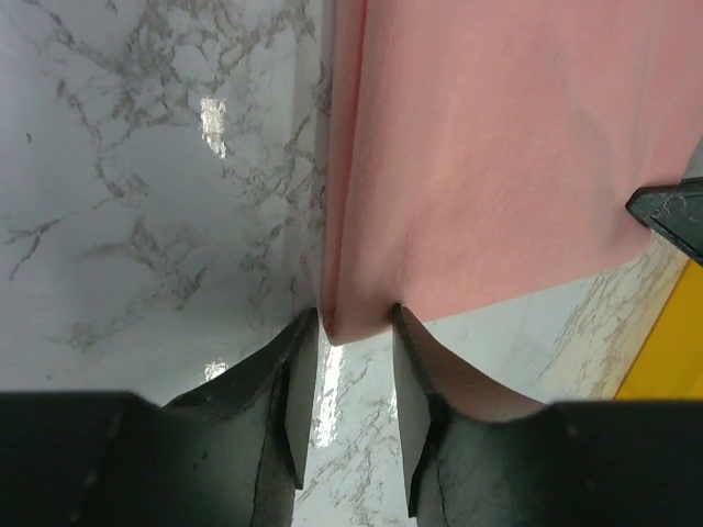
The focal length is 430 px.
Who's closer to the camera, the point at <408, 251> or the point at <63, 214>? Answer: the point at <63, 214>
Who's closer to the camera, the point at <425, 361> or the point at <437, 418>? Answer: the point at <437, 418>
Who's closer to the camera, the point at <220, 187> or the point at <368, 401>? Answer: the point at <220, 187>
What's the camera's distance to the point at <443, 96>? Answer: 0.130 m
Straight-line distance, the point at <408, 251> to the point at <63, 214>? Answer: 0.101 m
